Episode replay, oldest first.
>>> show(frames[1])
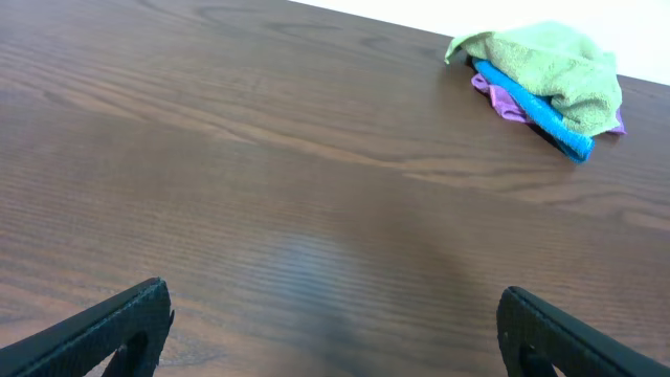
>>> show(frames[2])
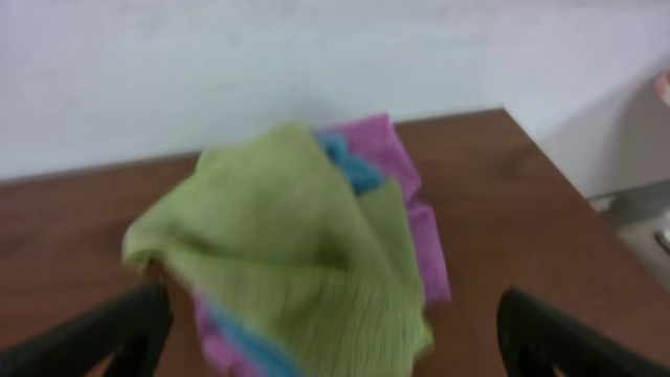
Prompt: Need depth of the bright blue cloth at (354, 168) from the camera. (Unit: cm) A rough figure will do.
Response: 26 cm

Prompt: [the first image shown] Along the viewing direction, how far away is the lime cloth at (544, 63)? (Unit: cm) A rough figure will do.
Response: 39 cm

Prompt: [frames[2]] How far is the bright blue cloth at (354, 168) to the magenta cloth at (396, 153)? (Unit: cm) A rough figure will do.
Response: 9 cm

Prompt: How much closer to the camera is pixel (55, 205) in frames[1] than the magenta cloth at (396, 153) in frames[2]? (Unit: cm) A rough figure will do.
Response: 9 cm

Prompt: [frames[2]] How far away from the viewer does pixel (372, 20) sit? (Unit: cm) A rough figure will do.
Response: 31 cm

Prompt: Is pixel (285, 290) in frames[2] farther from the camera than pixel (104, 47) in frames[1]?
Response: No

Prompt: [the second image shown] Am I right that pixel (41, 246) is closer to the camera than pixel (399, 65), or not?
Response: Yes

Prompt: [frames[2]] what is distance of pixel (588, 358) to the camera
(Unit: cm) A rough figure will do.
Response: 6 cm

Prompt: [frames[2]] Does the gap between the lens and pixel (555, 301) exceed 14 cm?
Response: Yes

